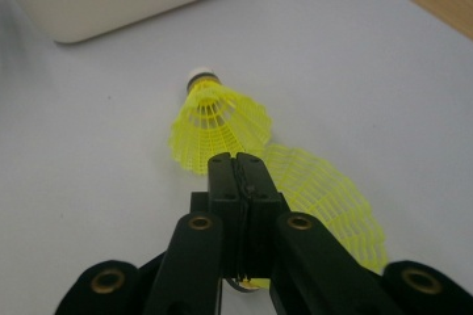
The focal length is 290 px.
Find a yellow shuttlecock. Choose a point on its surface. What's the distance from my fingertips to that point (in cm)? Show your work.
Where the fingertips would meet: at (232, 174), depth: about 11.2 cm
Yellow shuttlecock: at (323, 194), depth: about 18.8 cm
Forward = object depth - fingertip depth = 18.8 - 11.2 = 7.6 cm
Right of the fingertips: about 6.6 cm
Down from the fingertips: about 1.8 cm
Total distance = sqrt(forward^2 + right^2 + down^2) = sqrt(7.6^2 + 6.6^2 + 1.8^2) = 10.2 cm
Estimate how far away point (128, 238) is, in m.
0.184
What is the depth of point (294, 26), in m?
0.267
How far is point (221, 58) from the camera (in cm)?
25.3
